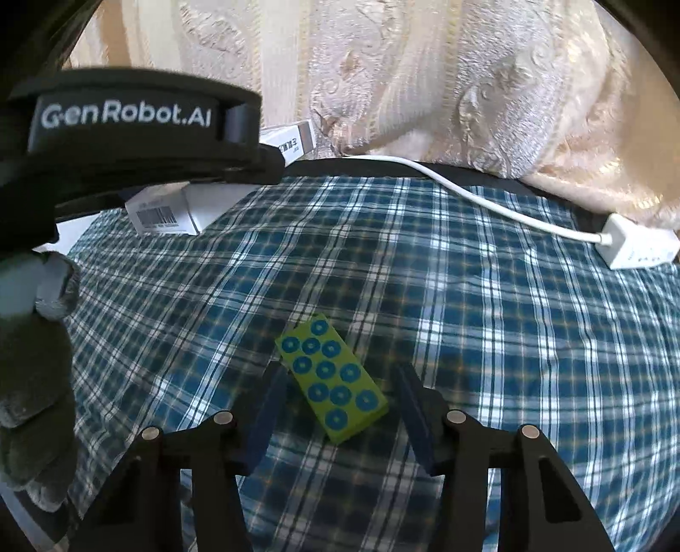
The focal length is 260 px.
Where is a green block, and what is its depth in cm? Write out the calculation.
Pixel: (332, 377)
Opposite edges: (303, 394), (358, 359)
Span in pixels = sqrt((358 - 303)^2 + (394 - 359)^2) = 65 px
Real span ≈ 3.0 cm
Depth = focal length * real span / span in pixels = 260 * 3.0 / 65 = 12.0 cm
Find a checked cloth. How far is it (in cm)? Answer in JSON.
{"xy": [467, 339], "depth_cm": 13.2}
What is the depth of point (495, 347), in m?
0.125
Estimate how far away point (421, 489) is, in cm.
8.9
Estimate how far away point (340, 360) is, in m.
0.120
